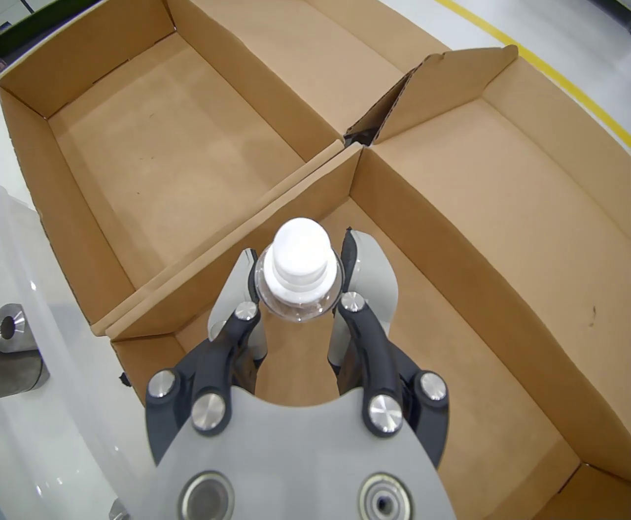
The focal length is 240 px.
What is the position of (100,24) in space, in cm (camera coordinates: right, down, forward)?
(-23.5, -26.0, 23.6)

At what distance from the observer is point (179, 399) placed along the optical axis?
6.6cm

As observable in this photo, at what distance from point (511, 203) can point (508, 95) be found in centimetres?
16.1

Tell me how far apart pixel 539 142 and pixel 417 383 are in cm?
31.8

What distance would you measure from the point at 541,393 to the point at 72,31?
1.867ft

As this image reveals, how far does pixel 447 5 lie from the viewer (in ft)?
1.264

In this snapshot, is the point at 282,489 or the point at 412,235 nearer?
the point at 282,489

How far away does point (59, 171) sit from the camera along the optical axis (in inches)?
8.98

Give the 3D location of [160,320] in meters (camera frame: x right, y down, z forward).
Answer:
(-0.105, 0.050, 0.167)

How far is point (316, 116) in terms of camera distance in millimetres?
174

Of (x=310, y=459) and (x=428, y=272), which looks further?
(x=428, y=272)

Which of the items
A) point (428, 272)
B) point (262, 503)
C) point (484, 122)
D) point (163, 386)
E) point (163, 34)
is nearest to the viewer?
point (262, 503)

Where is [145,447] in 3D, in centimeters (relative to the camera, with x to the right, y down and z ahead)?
(-13.5, 16.6, 18.6)

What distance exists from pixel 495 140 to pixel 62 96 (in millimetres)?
494

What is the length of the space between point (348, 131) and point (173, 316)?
0.188 meters

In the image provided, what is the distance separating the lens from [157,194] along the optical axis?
9.26 inches

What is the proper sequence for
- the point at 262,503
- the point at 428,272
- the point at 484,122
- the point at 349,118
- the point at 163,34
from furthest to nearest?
the point at 163,34 → the point at 484,122 → the point at 428,272 → the point at 349,118 → the point at 262,503

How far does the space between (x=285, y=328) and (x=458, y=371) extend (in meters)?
0.148

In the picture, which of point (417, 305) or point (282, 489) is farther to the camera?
point (417, 305)

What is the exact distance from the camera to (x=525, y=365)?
163 millimetres

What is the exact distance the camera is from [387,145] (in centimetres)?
16.7

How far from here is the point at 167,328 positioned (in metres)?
0.184

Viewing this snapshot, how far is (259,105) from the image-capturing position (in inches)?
9.38
